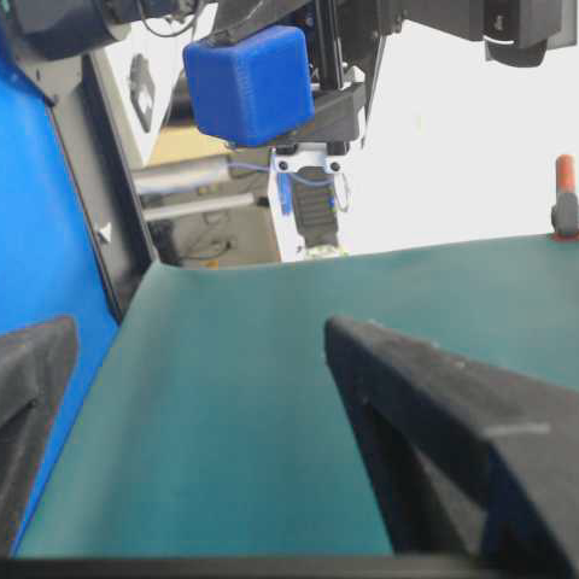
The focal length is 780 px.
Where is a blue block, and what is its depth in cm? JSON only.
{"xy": [249, 87], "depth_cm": 31.3}
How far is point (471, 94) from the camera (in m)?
3.079
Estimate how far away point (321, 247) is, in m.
2.932
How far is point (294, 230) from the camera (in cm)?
283.8
